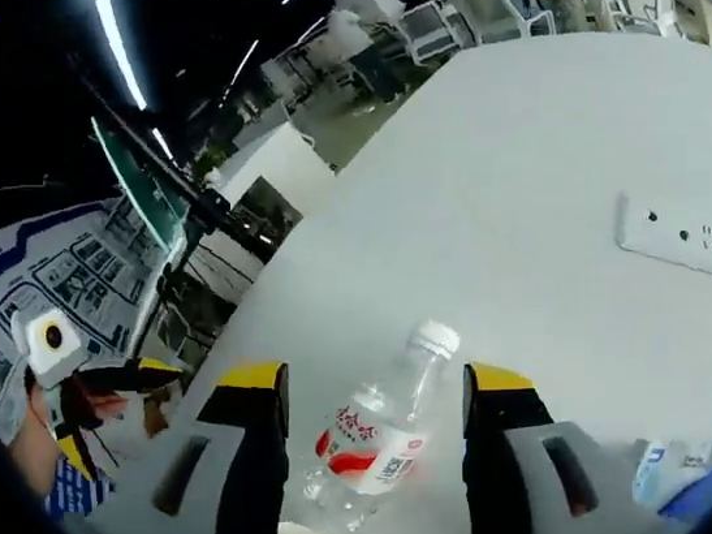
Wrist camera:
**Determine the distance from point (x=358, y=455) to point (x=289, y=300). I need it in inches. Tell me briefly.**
The estimated distance from point (x=289, y=300) to point (x=358, y=455) is 9.9 inches.

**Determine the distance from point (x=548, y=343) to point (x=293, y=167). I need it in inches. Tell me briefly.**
The estimated distance from point (x=293, y=167) to point (x=548, y=343) is 70.7 inches.

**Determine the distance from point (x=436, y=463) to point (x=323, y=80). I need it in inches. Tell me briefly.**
The estimated distance from point (x=323, y=80) to point (x=436, y=463) is 207.4 inches.

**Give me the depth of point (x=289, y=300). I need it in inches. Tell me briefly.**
The z-distance from the camera to point (x=289, y=300) is 13.9 inches.

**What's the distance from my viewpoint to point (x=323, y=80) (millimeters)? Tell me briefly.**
The distance between the lens and point (x=323, y=80) is 4065 millimeters.

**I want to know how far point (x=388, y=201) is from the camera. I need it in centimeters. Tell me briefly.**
Point (x=388, y=201) sits 33.7 centimeters from the camera.

